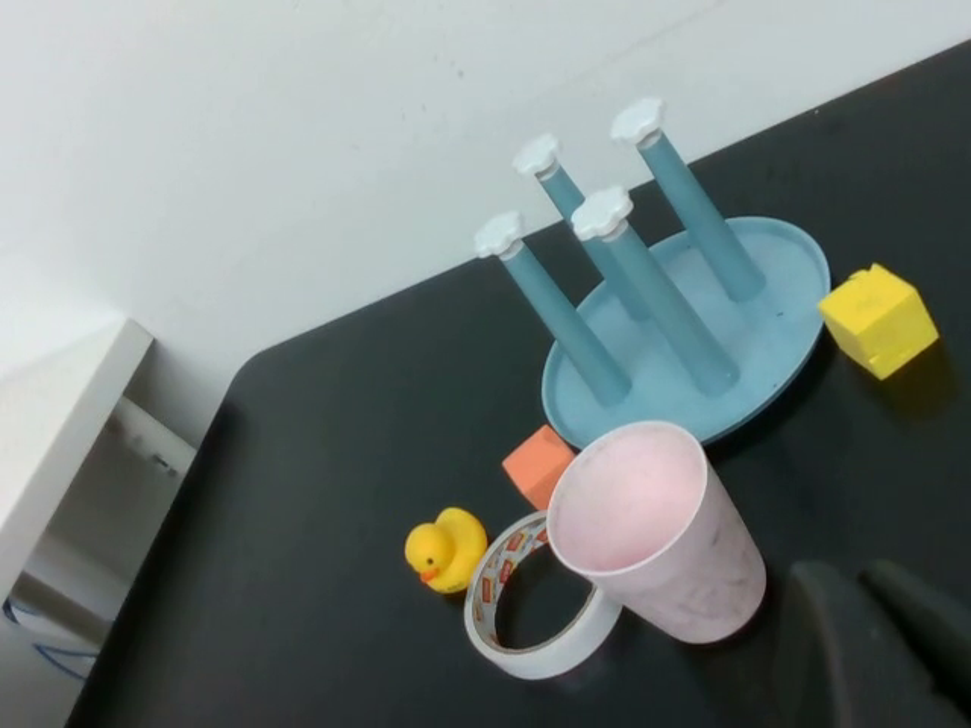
**How wide should I open the fingers to get around the cup? Give it in mm. No need to be exact. Just the number.**
56

**Work out how long the cup is. Give it in mm. No need to be exact. Just the number.**
83

**Which has the larger depth value, the cup or the light blue tray?**
light blue tray

